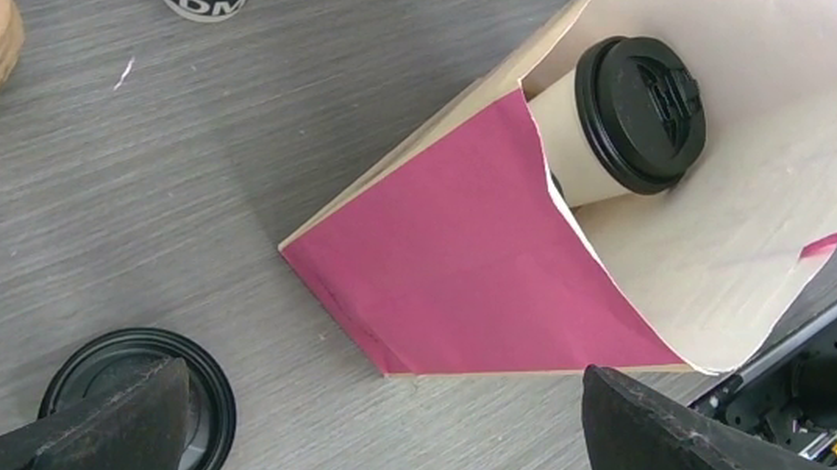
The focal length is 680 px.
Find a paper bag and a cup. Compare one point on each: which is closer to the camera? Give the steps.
Paper bag: at (470, 280), depth ≈ 26.5 cm
Cup: at (617, 116), depth ≈ 34.4 cm
Comparison: 26.5 < 34.4
Answer: paper bag
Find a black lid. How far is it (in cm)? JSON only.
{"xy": [116, 355], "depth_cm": 34.2}
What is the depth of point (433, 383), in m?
0.458
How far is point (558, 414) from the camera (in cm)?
49.0
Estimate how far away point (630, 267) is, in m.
0.320
